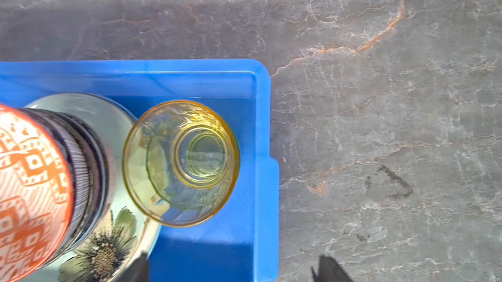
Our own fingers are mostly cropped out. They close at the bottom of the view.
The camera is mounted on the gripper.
left/right distance from the fingertips to the blue plastic bin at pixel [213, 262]
In millimeters, please. Tell me briefly. From here, 19 mm left.
Project the fingertip-to-blue plastic bin vector onto the approach axis: how long is it, in millimeters? Tell me briefly. Roughly 146 mm ahead of the tips.
